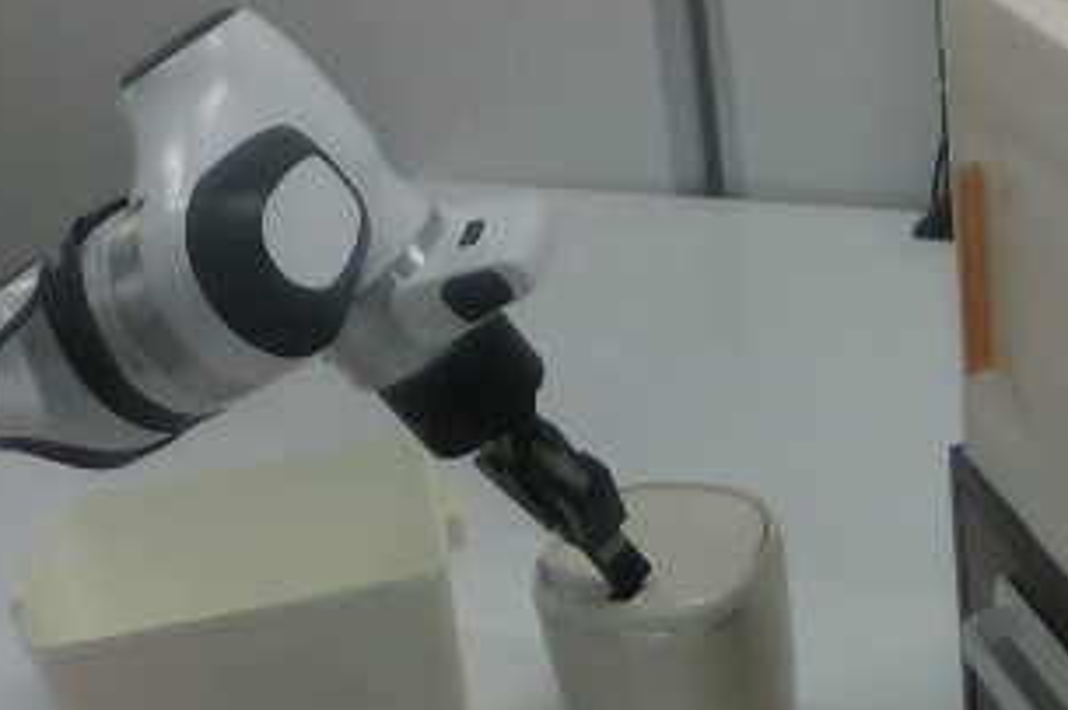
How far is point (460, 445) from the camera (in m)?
1.045
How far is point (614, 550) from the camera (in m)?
1.113
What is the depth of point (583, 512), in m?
1.050
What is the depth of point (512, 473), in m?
1.068
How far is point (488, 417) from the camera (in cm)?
103.6
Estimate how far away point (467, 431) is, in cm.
103.9
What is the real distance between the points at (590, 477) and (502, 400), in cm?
5.7
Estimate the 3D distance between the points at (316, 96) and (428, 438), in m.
0.174
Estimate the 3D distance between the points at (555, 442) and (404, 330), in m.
0.097
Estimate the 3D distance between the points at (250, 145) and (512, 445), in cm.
20.3
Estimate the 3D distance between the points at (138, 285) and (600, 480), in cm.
25.1
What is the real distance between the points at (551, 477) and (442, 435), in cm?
5.8
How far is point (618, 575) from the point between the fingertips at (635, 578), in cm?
1.6
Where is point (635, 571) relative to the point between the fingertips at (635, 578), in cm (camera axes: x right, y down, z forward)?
0.0, -0.3, -1.6
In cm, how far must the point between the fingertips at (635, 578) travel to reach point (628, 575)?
1.9
